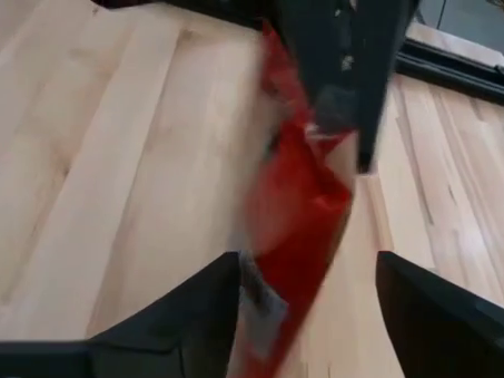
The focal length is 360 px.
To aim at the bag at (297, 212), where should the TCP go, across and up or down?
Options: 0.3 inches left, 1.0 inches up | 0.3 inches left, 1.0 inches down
0.3 inches left, 1.0 inches up
